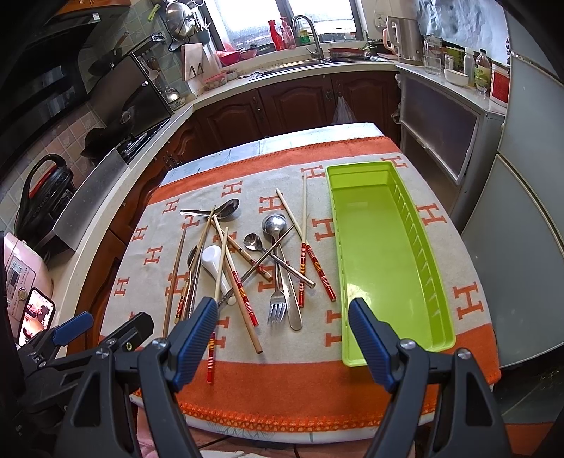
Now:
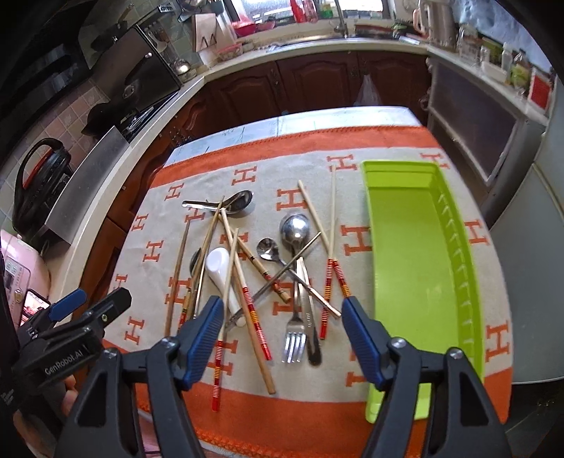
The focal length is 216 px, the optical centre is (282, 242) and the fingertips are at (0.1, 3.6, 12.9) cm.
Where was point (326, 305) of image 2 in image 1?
[302, 277]
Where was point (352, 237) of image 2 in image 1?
[321, 227]
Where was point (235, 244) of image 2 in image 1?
[226, 240]
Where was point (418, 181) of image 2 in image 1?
[377, 179]
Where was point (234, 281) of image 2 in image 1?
[225, 269]
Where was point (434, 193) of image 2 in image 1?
[391, 187]
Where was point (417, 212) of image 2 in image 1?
[376, 204]
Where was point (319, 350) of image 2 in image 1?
[299, 316]
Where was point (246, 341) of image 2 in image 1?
[236, 316]
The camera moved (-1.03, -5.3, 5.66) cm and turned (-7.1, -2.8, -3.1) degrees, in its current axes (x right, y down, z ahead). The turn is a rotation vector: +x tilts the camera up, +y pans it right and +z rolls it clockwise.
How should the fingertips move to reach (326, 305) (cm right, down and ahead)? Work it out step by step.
Match in image 1: (302, 277)
Lens distortion: small
Corrected for the turn = (302, 277) rotated by (7.1, 2.8, 3.1) degrees = (311, 251)
Parallax in y = 251 - 305 = -54 px
Pixels from centre = 251 - 242 = 9 px
Depth = (focal length * move down - pixels from centre * move ahead) / parallax = (216 * (-5.3) - 9 * 5.66) / (-54) = (-1144.8 - 50.94) / (-54) = -1195.74 / (-54) = 22.1 cm
Right of the camera ~ 4.7 cm
Down from the camera ~ 6.7 cm
Offset = (right, down, depth) - fingertips = (4.7, 6.7, 22.1) - (0.1, 3.6, 12.9) = (4.6, 3.1, 9.2) cm
Would closing now pinch that exact spot? no
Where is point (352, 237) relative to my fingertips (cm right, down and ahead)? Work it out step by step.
Match in image 1: (321, 227)
Lens distortion: small
Corrected for the turn = (321, 227) rotated by (7.1, 2.8, 3.1) degrees = (334, 202)
Parallax in y = 202 - 237 = -35 px
Pixels from centre = 202 - 242 = -40 px
Depth = (focal length * move down - pixels from centre * move ahead) / parallax = (216 * (-5.3) - (-40) * 5.66) / (-35) = (-1144.8 - (-226.4)) / (-35) = -918.4 / (-35) = 26.2 cm
Right of the camera ~ 8.8 cm
Down from the camera ~ -0.6 cm
Offset = (right, down, depth) - fingertips = (8.8, -0.6, 26.2) - (0.1, 3.6, 12.9) = (8.7, -4.2, 13.3) cm
Would closing now pinch that exact spot? no
